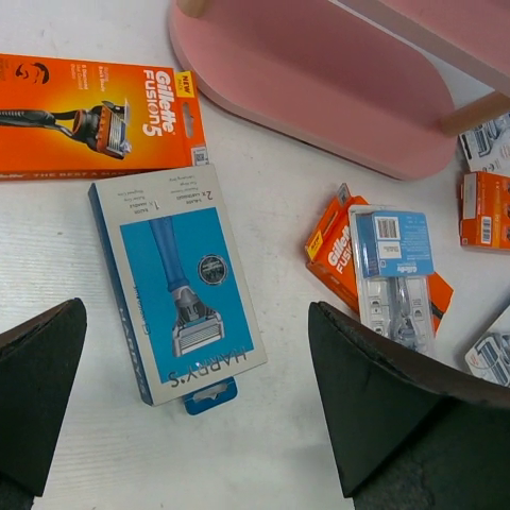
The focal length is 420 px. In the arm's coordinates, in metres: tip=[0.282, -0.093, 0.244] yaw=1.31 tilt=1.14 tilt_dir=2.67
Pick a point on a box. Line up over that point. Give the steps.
Box: at (48, 117)
Spot straight below the gripper: (98, 330)
Gap right in the picture: about -0.057 m
Gap up in the picture: about 0.170 m
Picture right, in the arm's axes = (cos(yaw), sin(yaw)) = (cos(1.31), sin(1.31)) = (0.258, 0.966)
Picture up, in the arm's axes = (-sin(yaw), cos(yaw)) = (-0.966, 0.258)
Move = gap right * picture right + gap up * picture up = -0.057 * (0.258, 0.966) + 0.170 * (-0.966, 0.258) = (-0.179, -0.011) m
New position = tip + move = (0.282, -0.093) + (-0.179, -0.011) = (0.103, -0.104) m
Distance to move = sqrt((-0.179)^2 + (-0.011)^2) = 0.179 m
Lined up already (within 0.02 m)? 0.179 >= 0.02, so no
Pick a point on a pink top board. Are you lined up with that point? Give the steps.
Pink top board: at (312, 73)
Spot straight below the gripper: (98, 330)
Gap right in the picture: about 0.205 m
Gap up in the picture: about 0.281 m
Picture right, in the arm's axes = (cos(yaw), sin(yaw)) = (cos(1.31), sin(1.31)) = (0.258, 0.966)
Picture up, in the arm's axes = (-sin(yaw), cos(yaw)) = (-0.966, 0.258)
Move = gap right * picture right + gap up * picture up = 0.205 * (0.258, 0.966) + 0.281 * (-0.966, 0.258) = (-0.219, 0.271) m
New position = tip + move = (0.282, -0.093) + (-0.219, 0.271) = (0.063, 0.178) m
Distance to move = sqrt((-0.219)^2 + 0.271^2) = 0.348 m
Lined up (within 0.02 m)? 0.348 >= 0.02, so no
